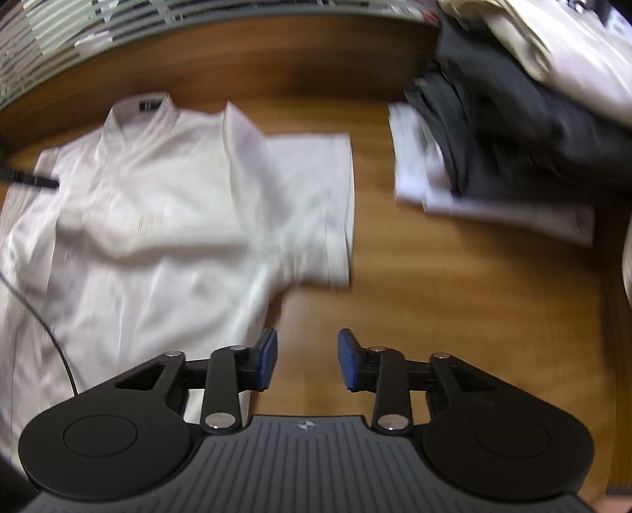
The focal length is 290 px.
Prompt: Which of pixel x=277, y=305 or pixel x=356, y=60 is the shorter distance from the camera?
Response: Pixel x=277, y=305, by the look of it.

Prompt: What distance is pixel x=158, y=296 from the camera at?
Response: Looks like 23.3 centimeters.

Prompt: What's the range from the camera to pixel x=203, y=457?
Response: About 4.4 centimeters.

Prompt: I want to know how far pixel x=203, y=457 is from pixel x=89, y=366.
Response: My estimate is 26.3 centimeters.

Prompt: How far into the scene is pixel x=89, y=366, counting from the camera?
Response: Looks like 20.9 centimeters.

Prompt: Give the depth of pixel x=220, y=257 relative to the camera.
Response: Depth: 24.3 centimeters.

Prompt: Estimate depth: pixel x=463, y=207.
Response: It's 25.3 centimeters away.

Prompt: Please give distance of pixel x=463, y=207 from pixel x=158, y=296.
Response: Approximately 29.3 centimeters.

